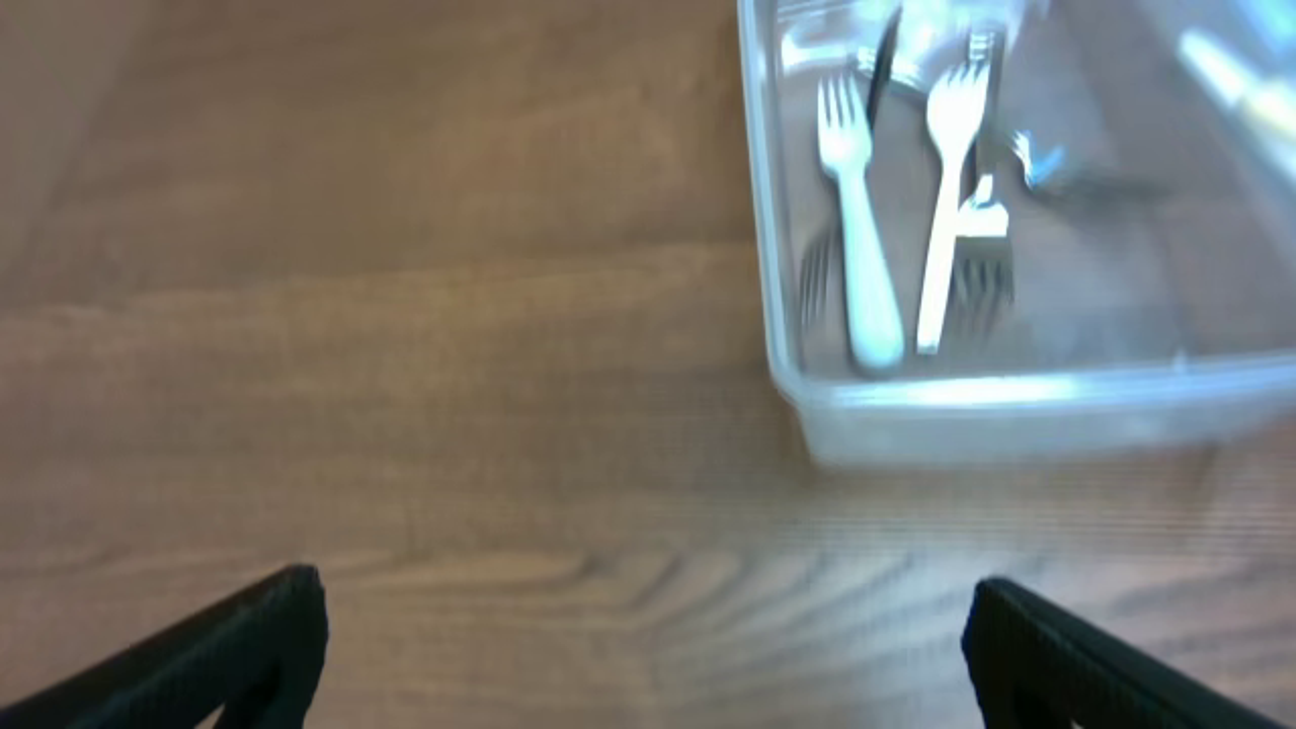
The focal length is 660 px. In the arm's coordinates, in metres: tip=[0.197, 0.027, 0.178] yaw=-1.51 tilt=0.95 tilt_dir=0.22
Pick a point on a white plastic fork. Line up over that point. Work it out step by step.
White plastic fork: pixel (875, 327)
Spot straight below the gripper: (744, 663)
Gap right in the picture ≈ 0.069 m
Gap up in the picture ≈ 0.140 m
Picture right, in the arm's axes = (cos(yaw), sin(yaw)) = (cos(-1.51), sin(-1.51)) = (0.061, -0.998)
Picture up, in the arm's axes = (-sin(yaw), cos(yaw)) = (0.998, 0.061)
Move = gap right × picture right + gap up × picture up = 0.069 × (0.061, -0.998) + 0.140 × (0.998, 0.061) = (0.144, -0.060) m
New position = tip + move = (0.197, 0.027) + (0.144, -0.060) = (0.341, -0.033) m
Length of the move = √(0.144² + (-0.060)²) = 0.156 m
Lined up before the move (within 0.02 m)? 0.156 ≥ 0.02, so no
